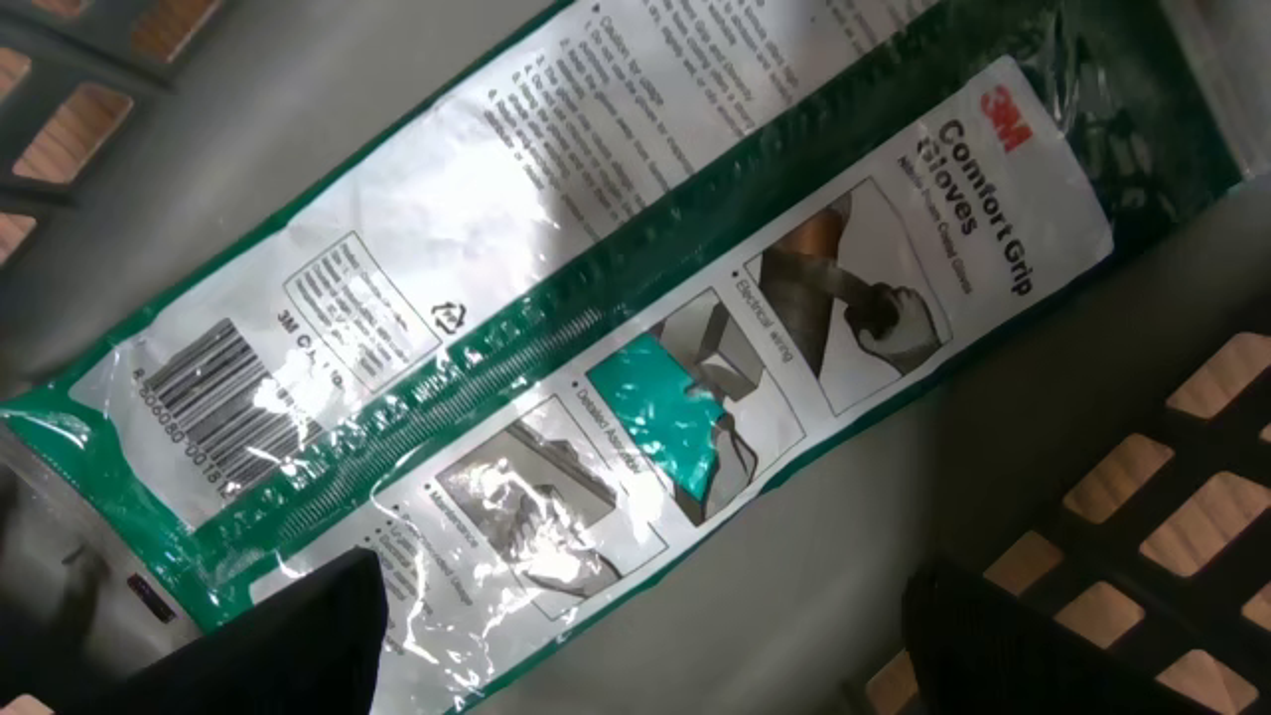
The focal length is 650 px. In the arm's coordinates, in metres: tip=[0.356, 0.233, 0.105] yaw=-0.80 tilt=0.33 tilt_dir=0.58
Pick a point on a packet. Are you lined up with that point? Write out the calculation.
Packet: pixel (682, 241)
Spot straight below the gripper: (619, 450)
Gap right in the image ≈ 0.016 m
Gap up in the image ≈ 0.054 m
Image right, in the arm's axes = (cos(yaw), sin(yaw)) = (cos(-0.80), sin(-0.80)) = (0.697, -0.717)
Image up, in the arm's axes = (-sin(yaw), cos(yaw)) = (0.717, 0.697)
Move = gap right × image right + gap up × image up = 0.016 × (0.697, -0.717) + 0.054 × (0.717, 0.697) = (0.050, 0.026) m
Target = tip + move = (0.356, 0.233) + (0.050, 0.026) = (0.406, 0.259) m
Distance to move = √(0.050² + 0.026²) = 0.056 m
Lined up (within 0.02 m)? 0.056 ≥ 0.02, so no
